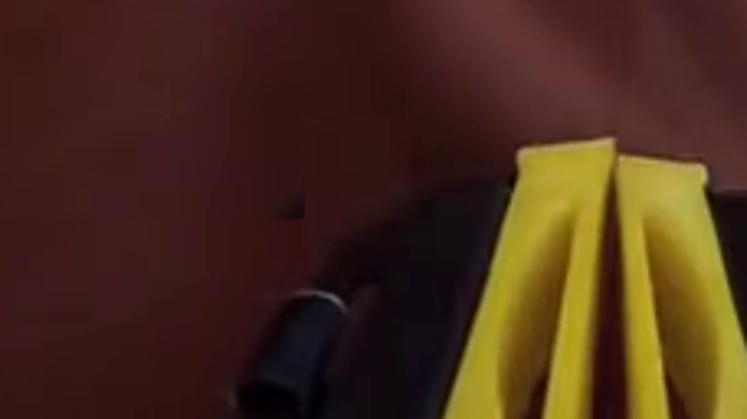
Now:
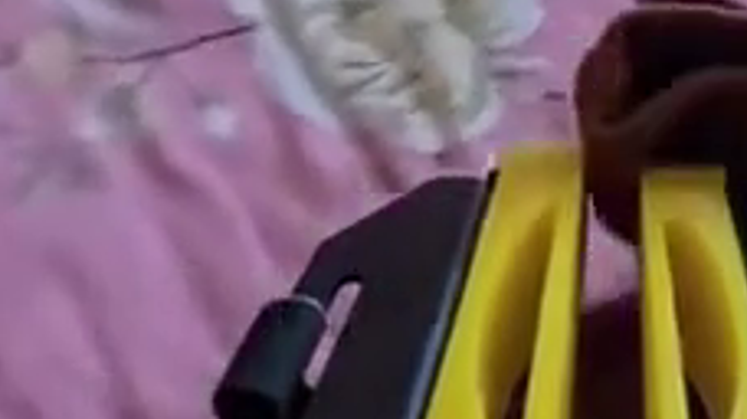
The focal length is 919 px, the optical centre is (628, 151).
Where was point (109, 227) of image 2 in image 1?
out of view
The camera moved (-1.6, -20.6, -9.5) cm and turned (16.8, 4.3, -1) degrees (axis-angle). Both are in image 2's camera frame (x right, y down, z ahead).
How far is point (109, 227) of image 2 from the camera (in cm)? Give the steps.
In image 1: out of view, so can't triangulate
Estimated depth ≈ 37.6 cm
